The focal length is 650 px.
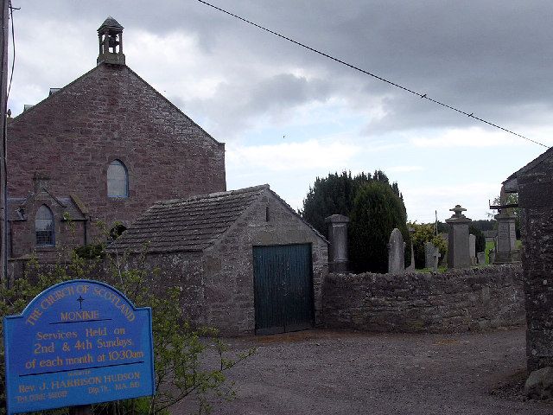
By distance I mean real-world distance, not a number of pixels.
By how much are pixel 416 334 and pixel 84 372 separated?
11.2 metres

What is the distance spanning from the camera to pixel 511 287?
1580 cm

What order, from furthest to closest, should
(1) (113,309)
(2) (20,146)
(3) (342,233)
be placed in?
(2) (20,146)
(3) (342,233)
(1) (113,309)

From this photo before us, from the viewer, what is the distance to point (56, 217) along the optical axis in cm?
2384

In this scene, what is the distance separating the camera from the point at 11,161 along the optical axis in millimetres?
24234

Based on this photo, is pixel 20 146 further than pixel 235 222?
Yes

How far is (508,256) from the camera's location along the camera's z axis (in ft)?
77.0

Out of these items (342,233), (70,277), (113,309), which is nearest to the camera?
(113,309)

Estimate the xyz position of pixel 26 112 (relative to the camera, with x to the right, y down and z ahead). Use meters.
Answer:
(-9.57, -3.62, 24.67)

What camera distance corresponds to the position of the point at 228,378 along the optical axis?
417 inches

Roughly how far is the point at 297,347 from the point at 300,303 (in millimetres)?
2836

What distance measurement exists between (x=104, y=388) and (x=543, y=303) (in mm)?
6618

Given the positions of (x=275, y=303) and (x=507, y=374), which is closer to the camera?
(x=507, y=374)

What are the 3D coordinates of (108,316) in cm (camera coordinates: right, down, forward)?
(-129, 84, 494)

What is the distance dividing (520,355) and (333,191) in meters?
17.8

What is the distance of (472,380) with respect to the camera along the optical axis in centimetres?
992

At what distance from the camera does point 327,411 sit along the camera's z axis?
8.38 meters

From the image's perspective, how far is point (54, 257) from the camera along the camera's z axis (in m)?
23.6

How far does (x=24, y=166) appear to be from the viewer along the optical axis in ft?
80.4

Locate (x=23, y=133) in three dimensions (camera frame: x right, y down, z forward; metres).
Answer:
(-9.65, -2.82, 24.62)

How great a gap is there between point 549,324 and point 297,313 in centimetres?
806

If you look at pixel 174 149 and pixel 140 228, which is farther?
pixel 174 149

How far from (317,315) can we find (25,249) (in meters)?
12.3
